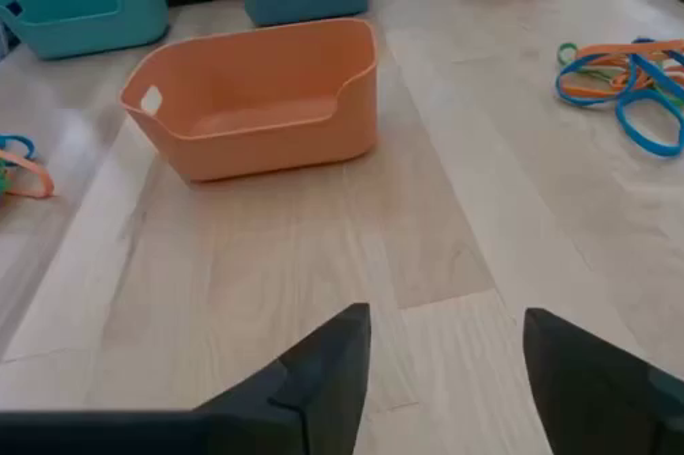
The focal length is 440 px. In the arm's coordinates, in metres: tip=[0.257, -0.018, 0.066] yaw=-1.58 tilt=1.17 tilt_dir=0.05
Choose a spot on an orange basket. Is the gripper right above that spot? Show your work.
Orange basket: at (249, 102)
Where the gripper would land: (464, 445)
Gap right in the picture ≈ -0.142 m
Gap up in the picture ≈ 0.256 m
Picture right, in the arm's axes = (cos(yaw), sin(yaw)) = (cos(-1.58), sin(-1.58)) = (-0.009, -1.000)
Picture up, in the arm's axes = (-sin(yaw), cos(yaw)) = (1.000, -0.009)
Move = gap right * picture right + gap up * picture up = -0.142 * (-0.009, -1.000) + 0.256 * (1.000, -0.009) = (0.257, 0.140) m
New position = tip + move = (0.257, -0.018) + (0.257, 0.140) = (0.514, 0.122) m
Length of the move = sqrt(0.257^2 + 0.140^2) = 0.293 m
Lined up (within 0.02 m)? 0.293 >= 0.02, so no
